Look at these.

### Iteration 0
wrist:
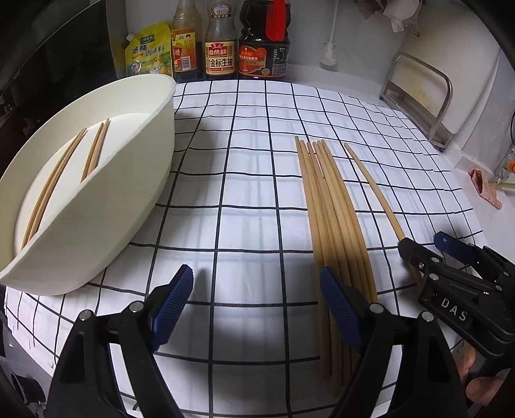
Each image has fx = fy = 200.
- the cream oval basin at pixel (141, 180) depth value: 109 mm

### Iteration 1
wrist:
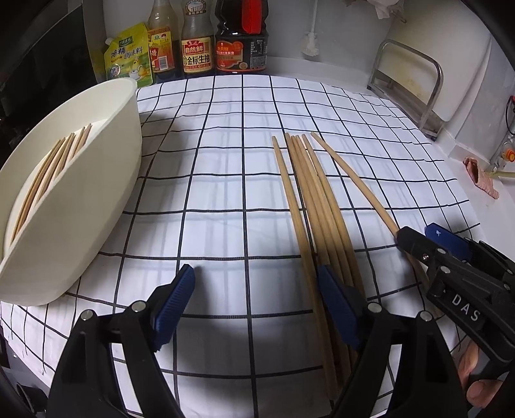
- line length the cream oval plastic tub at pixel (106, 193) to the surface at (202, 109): 193 mm
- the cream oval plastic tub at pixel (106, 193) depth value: 103 mm
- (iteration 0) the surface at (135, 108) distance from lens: 206 mm
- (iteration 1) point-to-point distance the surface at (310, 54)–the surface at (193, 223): 443 mm
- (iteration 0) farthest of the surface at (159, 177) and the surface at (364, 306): The surface at (159, 177)
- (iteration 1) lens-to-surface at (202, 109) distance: 239 mm
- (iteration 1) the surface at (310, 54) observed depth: 320 mm
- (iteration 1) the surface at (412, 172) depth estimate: 191 mm
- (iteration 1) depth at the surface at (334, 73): 360 mm
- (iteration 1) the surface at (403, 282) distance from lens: 119 mm
